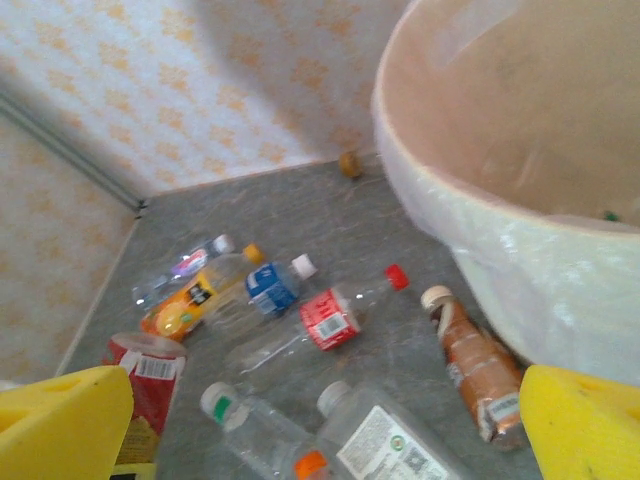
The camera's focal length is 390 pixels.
I'd like the distance from the camera to the point at [380, 400]. Round it.
Around 15 in.
Estimate the distance between the camera and the point at [277, 191]. Round it.
The depth is 27 in.
Is the distance from the camera to the point at [134, 37] greater than the distance to the point at [65, 452]? Reply YES or NO.
YES.
Judge whether the point at [301, 378] lies more than 8 in away from the camera. Reply YES or NO.
YES.
i need the depth for the point at [14, 355]
Round it.
Roughly 28 in.
How far off is the point at [65, 452] from the point at [380, 400]? Round it.
~13 in
What's the range from the camera to the point at [342, 275]? Round it.
Looks like 21 in.
